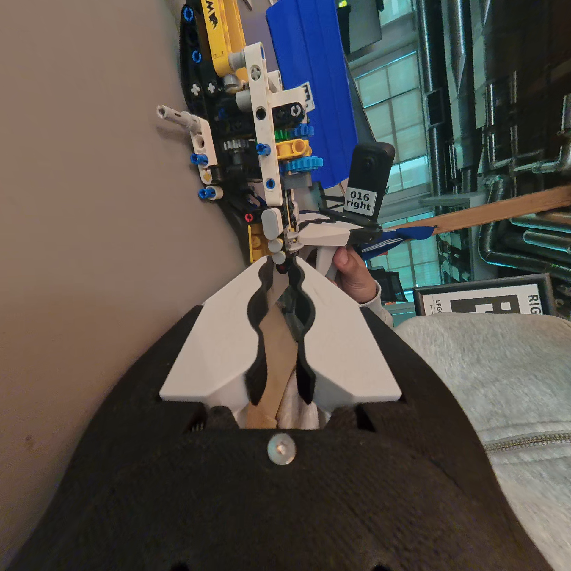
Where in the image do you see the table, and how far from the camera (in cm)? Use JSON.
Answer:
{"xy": [92, 216], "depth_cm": 7.4}

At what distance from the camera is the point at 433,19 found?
4450mm

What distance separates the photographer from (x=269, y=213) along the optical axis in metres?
0.13

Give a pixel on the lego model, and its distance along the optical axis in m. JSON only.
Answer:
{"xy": [266, 139], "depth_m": 0.118}

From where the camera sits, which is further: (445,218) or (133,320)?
(445,218)

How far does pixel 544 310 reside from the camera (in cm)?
61.2

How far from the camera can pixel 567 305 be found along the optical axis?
8.301ft

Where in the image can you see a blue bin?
[309,92]

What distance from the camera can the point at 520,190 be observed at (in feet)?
10.60

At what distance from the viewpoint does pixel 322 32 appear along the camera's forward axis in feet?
1.20

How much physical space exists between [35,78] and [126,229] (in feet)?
0.14

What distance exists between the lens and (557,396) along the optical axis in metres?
0.19

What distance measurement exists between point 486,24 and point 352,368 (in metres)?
5.46

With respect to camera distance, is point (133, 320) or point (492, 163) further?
point (492, 163)

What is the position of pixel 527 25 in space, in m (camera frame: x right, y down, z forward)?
(2.893, -3.114, 2.865)

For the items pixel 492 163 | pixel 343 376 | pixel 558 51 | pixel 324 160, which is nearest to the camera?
pixel 343 376

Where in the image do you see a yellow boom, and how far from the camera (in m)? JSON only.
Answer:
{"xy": [221, 40], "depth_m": 0.113}

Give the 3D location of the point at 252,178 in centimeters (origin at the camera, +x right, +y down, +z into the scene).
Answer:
(-1.9, -6.0, 13.5)

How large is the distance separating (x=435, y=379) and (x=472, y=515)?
32mm

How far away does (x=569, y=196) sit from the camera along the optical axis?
2.21 m

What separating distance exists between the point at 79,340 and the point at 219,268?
76 mm
